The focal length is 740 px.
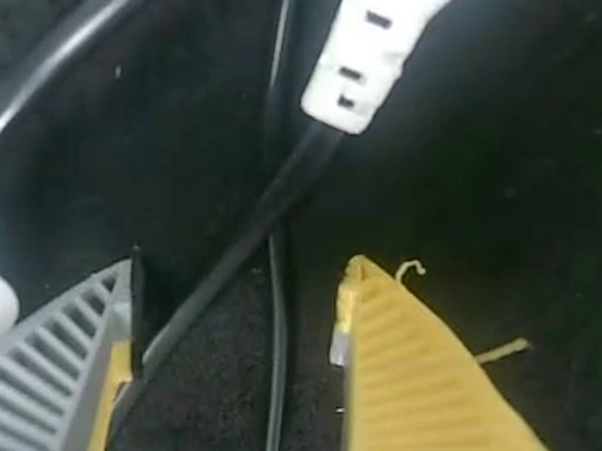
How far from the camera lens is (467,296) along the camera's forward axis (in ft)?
0.448

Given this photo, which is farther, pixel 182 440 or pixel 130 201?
pixel 182 440

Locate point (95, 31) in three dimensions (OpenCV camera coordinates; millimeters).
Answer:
(-28, -26, 97)

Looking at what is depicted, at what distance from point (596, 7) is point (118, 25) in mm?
70

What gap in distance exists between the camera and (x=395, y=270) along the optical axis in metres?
0.132

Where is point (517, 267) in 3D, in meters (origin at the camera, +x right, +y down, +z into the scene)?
(0.037, 0.007, 0.135)

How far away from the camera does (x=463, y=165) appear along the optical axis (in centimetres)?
12.4

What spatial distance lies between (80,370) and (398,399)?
0.042 metres

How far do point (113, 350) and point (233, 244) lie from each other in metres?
0.027

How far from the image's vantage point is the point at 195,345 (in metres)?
0.135

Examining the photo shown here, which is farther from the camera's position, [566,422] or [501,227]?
[566,422]

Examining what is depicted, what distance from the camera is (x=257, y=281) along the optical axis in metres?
0.130

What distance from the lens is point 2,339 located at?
10.1cm

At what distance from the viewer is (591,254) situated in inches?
5.31

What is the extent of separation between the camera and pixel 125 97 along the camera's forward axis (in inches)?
4.42

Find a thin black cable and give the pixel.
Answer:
(274, 370)
